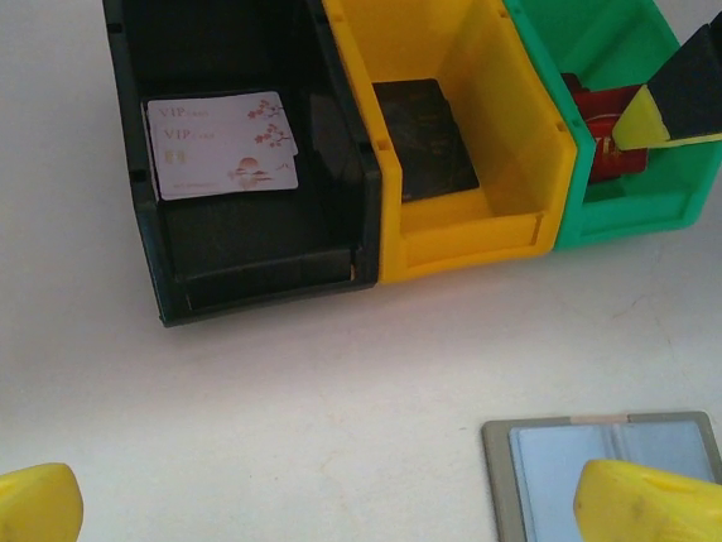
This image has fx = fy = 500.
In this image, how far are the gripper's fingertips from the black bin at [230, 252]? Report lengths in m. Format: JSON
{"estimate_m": 0.223}
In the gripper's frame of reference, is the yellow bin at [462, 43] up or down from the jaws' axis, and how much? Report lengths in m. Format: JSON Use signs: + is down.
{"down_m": -0.086}
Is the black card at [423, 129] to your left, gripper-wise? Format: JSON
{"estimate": false}
